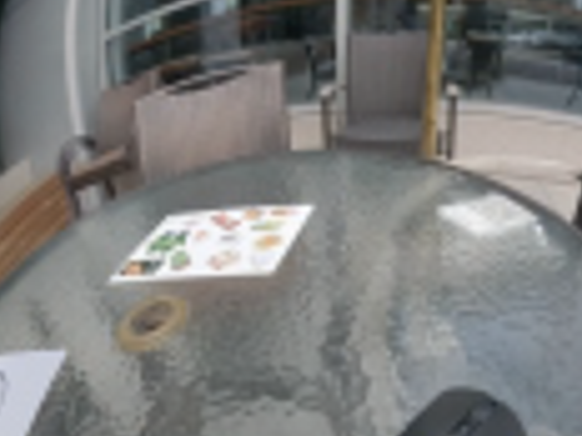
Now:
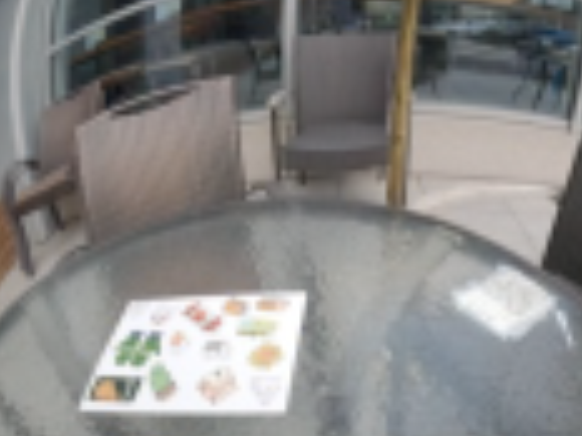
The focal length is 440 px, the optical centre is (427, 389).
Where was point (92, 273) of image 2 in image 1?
[137, 207]
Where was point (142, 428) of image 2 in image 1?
[156, 288]
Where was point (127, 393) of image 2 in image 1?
[150, 270]
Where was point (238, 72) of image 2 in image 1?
[294, 69]
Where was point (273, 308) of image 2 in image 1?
[284, 214]
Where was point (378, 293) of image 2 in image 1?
[375, 205]
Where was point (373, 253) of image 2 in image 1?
[379, 182]
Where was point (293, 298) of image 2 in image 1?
[302, 209]
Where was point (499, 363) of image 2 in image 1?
[469, 252]
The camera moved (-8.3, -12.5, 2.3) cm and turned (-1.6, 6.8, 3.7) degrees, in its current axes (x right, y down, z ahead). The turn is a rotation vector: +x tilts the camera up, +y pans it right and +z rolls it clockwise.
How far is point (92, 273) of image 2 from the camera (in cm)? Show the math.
Match in image 1: (137, 207)
Lens distortion: too large to triangulate
Depth by eye: about 45.3 cm
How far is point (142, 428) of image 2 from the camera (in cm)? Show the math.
Match in image 1: (156, 288)
Lens distortion: too large to triangulate
Depth by eye: about 31.1 cm
